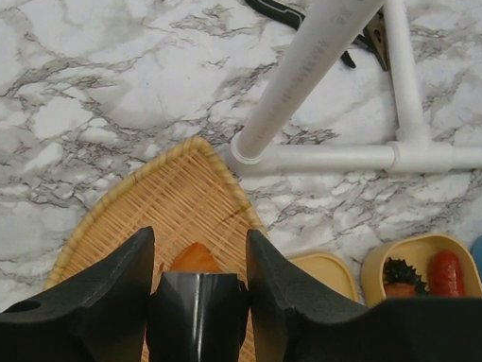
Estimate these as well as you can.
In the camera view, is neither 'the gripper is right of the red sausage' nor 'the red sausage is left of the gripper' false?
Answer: No.
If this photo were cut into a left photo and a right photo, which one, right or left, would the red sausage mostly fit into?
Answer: Right.
